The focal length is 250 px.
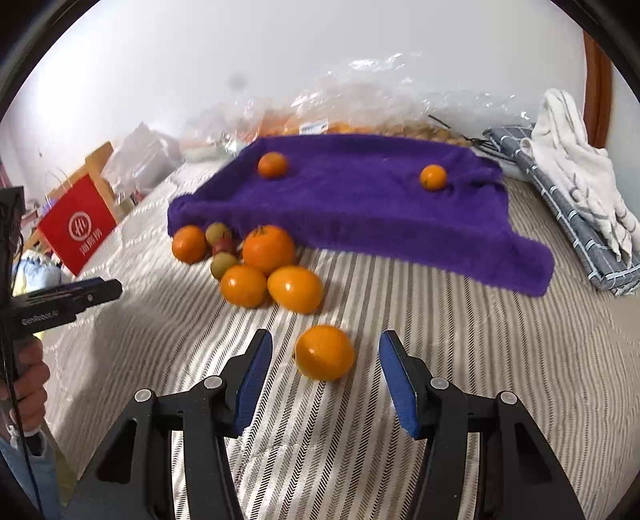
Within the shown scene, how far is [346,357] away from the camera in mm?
129

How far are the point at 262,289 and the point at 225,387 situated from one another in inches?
4.11

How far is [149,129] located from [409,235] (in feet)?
2.165

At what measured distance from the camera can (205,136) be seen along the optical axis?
0.409 metres

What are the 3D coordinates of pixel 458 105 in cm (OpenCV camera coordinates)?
(21.1, -26.4, 27.9)

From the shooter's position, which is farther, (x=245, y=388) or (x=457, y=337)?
(x=457, y=337)

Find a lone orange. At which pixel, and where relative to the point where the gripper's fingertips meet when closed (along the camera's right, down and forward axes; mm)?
(325, 352), offset (-1, 6, -2)

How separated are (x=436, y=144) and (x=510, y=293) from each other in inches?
9.20

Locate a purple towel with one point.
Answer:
(360, 208)

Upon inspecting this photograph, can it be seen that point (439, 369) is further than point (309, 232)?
No

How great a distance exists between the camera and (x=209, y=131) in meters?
0.407

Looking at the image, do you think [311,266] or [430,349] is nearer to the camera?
[430,349]

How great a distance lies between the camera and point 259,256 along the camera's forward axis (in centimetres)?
18.2

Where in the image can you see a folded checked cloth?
(560, 208)

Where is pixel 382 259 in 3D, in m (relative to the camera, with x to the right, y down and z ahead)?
(0.048, -0.011, 0.202)

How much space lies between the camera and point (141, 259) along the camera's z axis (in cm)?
24.7

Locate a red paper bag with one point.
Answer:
(76, 228)

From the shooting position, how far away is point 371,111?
1.173 ft

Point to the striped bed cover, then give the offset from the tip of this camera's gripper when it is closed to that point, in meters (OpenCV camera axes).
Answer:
(440,360), offset (0.072, 0.019, 0.008)

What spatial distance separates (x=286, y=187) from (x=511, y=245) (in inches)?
10.02

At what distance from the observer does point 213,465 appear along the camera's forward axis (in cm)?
4.2

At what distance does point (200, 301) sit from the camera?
193 mm
